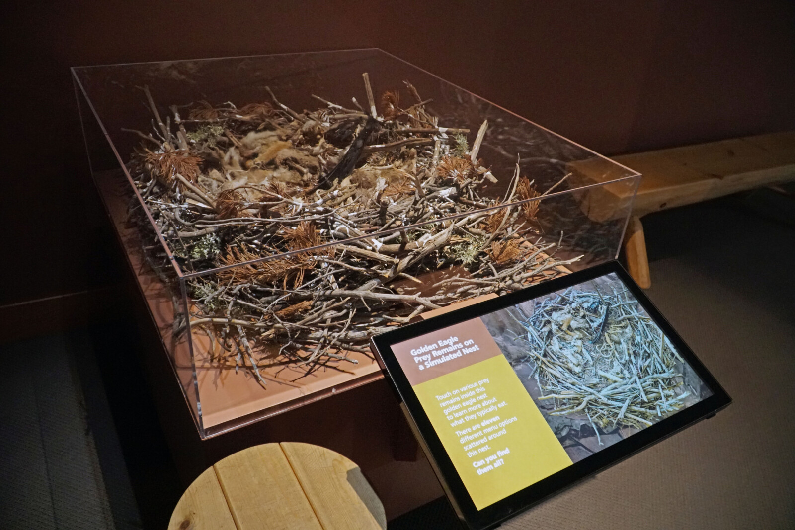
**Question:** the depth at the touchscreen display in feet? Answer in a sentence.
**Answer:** The image puts the touchscreen display at a depth of 5.1 ft.

